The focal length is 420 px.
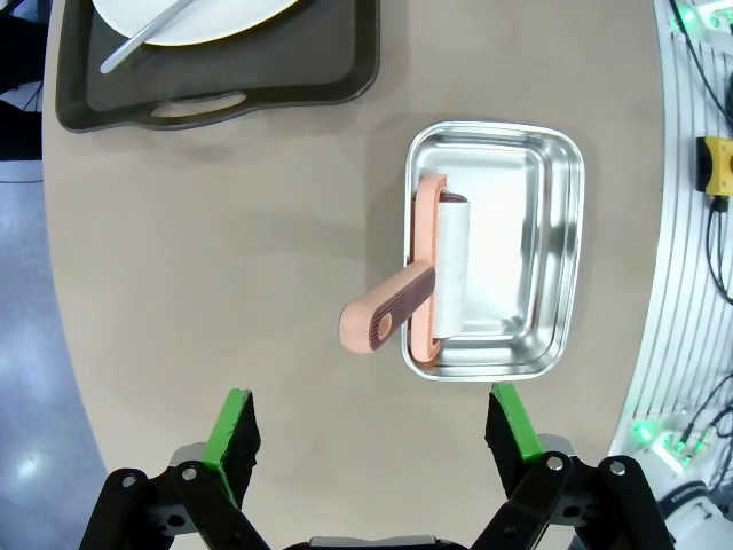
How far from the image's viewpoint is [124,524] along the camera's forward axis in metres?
0.07

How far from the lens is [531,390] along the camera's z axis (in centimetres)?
36.3

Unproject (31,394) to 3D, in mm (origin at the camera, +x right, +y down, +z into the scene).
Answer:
(-1482, 503, 1380)

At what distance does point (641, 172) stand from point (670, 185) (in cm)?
22.1

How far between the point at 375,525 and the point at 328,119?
1.357 ft

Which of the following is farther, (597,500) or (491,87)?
(491,87)

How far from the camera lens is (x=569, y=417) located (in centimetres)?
37.1

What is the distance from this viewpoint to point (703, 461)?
46.5cm

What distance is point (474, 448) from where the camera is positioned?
1.249ft

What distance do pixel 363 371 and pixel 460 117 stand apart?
0.23m

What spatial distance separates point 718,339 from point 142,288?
0.81m

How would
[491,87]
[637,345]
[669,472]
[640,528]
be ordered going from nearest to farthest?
1. [640,528]
2. [491,87]
3. [637,345]
4. [669,472]

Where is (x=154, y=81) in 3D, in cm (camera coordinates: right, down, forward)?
(-17.8, -16.9, 29.3)

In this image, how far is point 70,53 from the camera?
26.5 centimetres

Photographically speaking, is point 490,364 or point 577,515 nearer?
point 577,515

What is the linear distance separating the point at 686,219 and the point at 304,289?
20.65 inches

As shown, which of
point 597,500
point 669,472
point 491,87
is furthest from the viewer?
point 669,472

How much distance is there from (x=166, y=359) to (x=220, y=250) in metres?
0.12

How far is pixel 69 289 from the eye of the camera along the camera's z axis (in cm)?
34.8

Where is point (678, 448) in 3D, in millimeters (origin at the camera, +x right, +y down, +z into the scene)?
(505, 268, 495)

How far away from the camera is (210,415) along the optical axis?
0.38 meters

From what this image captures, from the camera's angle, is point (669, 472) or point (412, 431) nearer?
point (412, 431)

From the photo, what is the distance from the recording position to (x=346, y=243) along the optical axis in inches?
13.04
